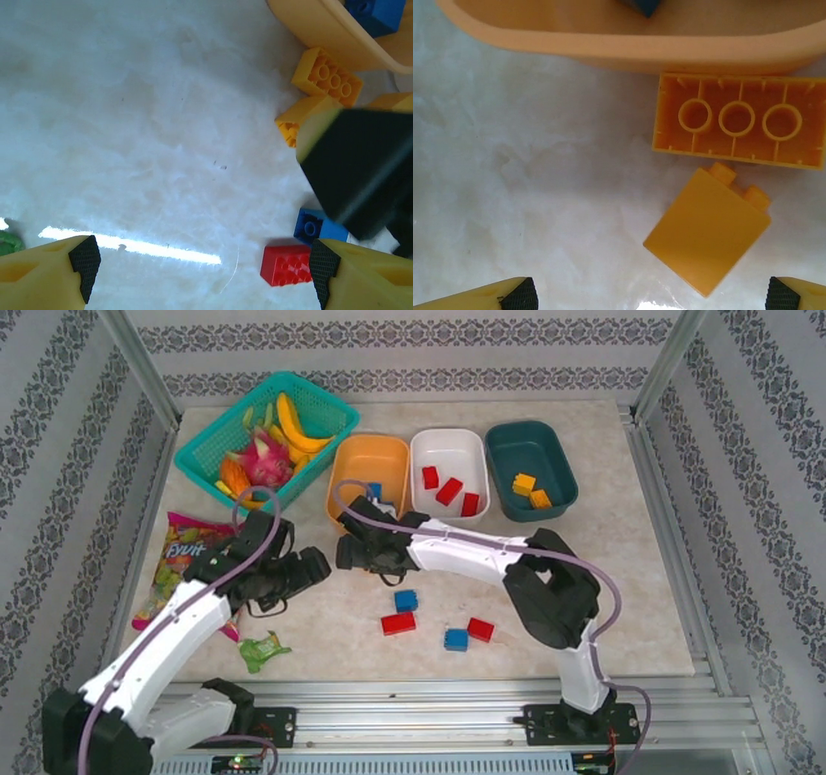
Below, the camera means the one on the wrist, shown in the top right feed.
to point at the small yellow brick seen at (x=708, y=229) how must the gripper move in left right and up down
Give it in metres. Return JSON. Positive means right and down. Answer: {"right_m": 0.020, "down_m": -0.010}
to point at the upturned yellow brick seen at (x=745, y=120) how must the gripper move in left right and up down
Give it in metres. Return JSON. Positive means right and down. Answer: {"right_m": 0.037, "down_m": -0.044}
How much more forward travel do the fingers need to be level with the upturned yellow brick seen at (x=745, y=120)? Give it in metres. Return JSON. Answer: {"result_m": 0.046}
